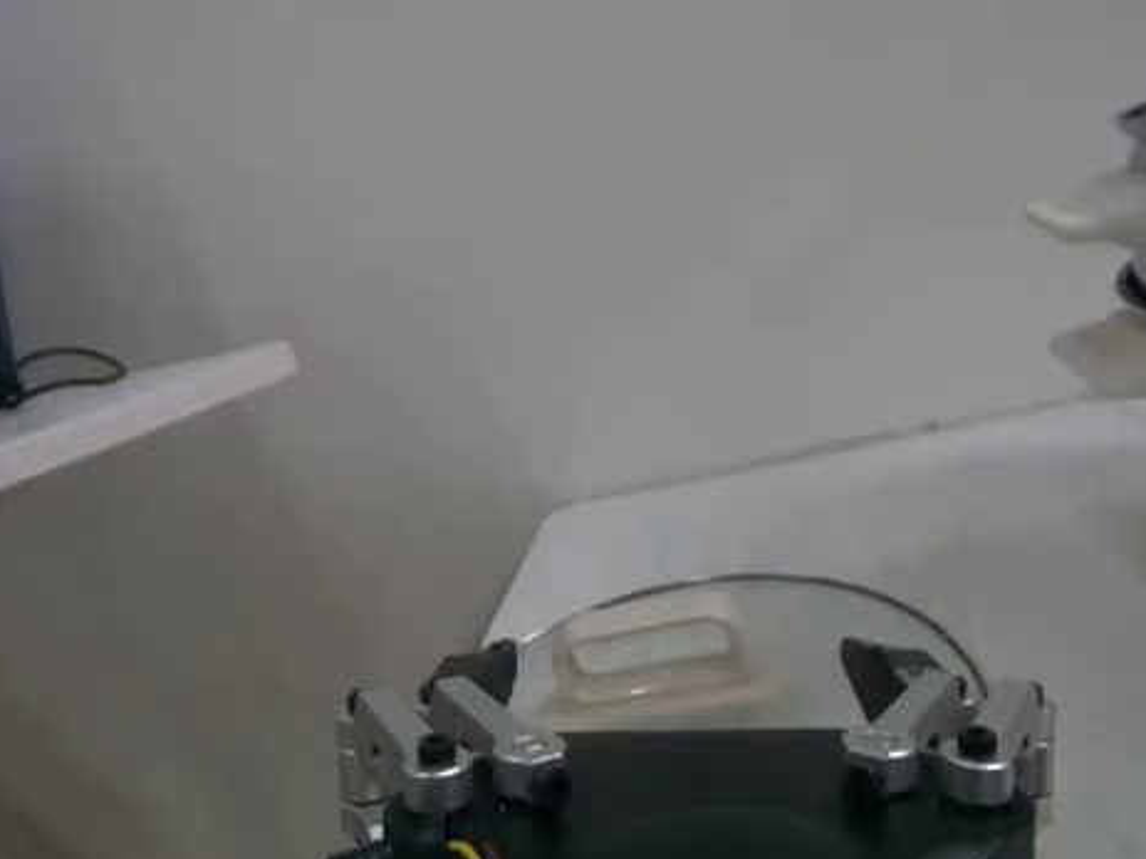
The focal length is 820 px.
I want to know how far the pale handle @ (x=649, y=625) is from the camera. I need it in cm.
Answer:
35.8 centimetres
